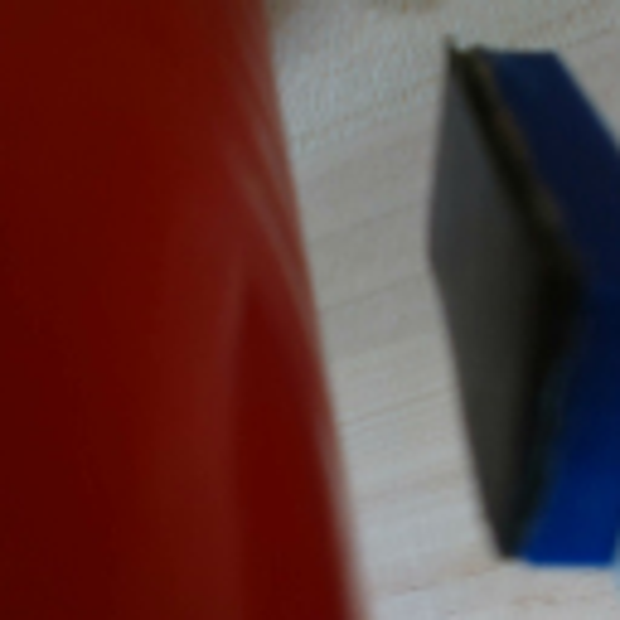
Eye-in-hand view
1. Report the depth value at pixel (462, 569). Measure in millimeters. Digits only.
153
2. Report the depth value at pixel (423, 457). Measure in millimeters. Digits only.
130
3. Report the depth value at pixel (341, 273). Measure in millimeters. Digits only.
104
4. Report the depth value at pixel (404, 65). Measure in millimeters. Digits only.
86
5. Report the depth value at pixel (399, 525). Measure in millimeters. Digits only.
143
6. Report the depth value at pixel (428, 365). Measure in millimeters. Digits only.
116
